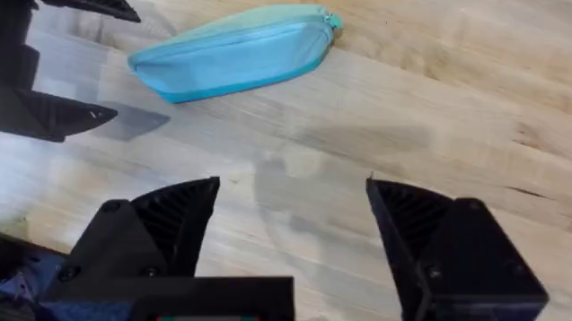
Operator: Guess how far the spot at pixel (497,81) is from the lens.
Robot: Roughly 0.426 m.
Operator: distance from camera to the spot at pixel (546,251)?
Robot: Roughly 0.435 m.
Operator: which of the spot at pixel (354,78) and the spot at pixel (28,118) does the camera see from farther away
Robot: The spot at pixel (354,78).
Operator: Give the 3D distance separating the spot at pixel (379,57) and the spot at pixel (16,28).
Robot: Roughly 0.394 m.
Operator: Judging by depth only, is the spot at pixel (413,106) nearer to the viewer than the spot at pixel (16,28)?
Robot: No.
